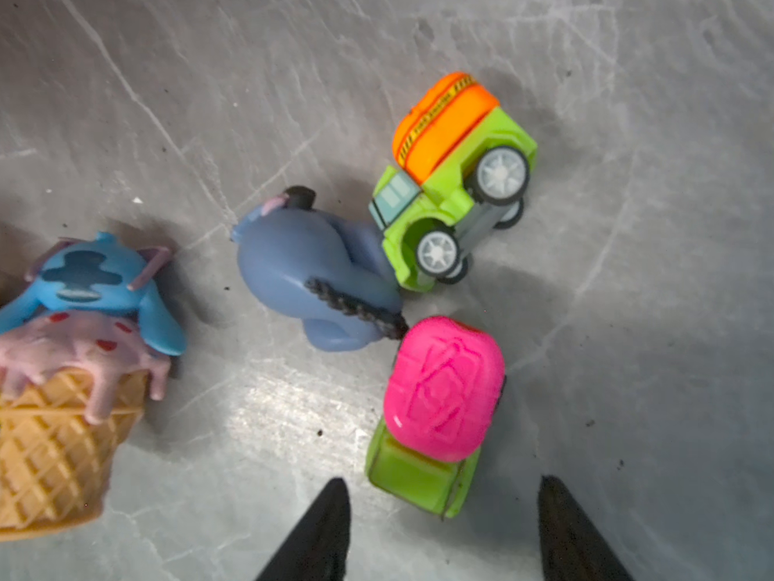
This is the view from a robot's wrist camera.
**Question:** To grasp the pink car, what opening width is needed (inches)? Return JSON.
**Answer:** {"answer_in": 1.0}

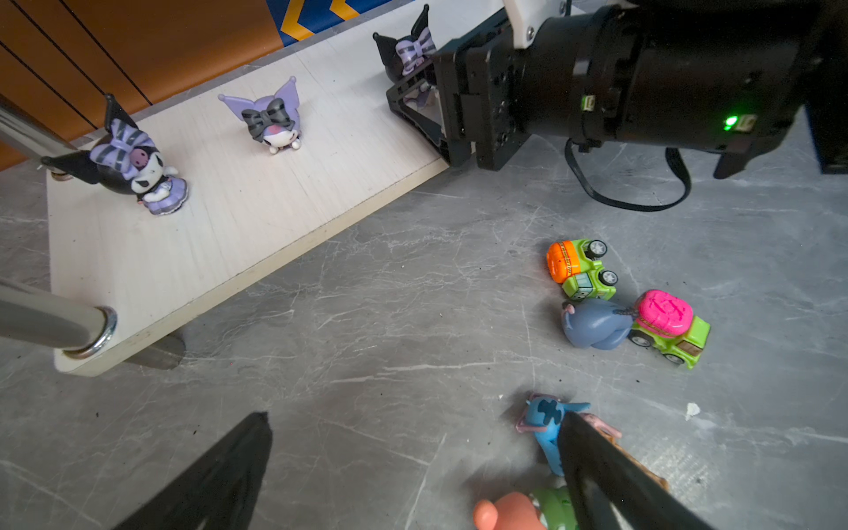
**Question:** To grasp the blue creature at (596, 321), what opening width is needed (inches)? Return JSON.
**Answer:** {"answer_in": 1.3}

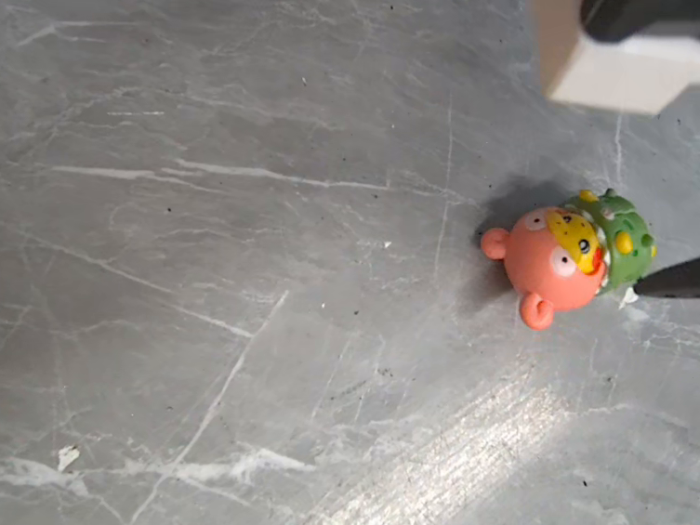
**Question:** To grasp the pink toy, what opening width is needed (inches)? Return JSON.
**Answer:** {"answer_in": 1.5}

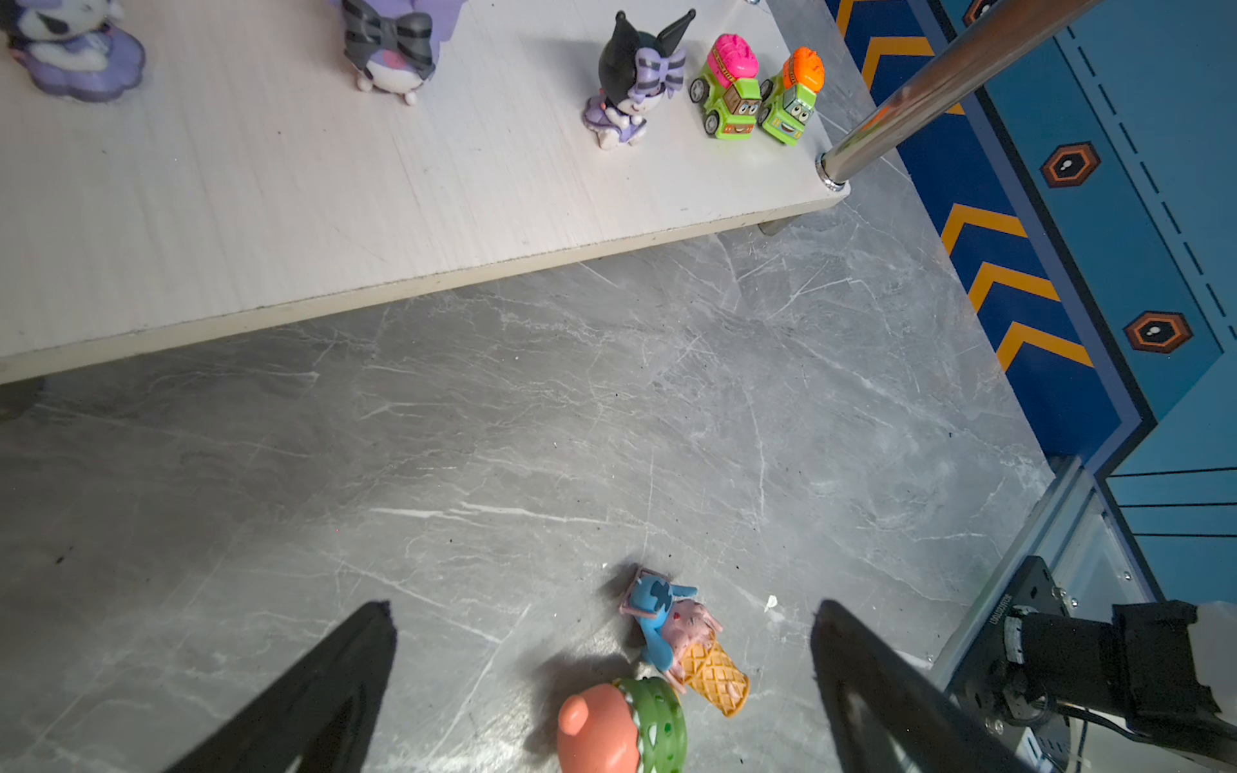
**Question:** To grasp the cone, what opening width is needed (inches)? Return JSON.
**Answer:** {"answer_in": 0.9}

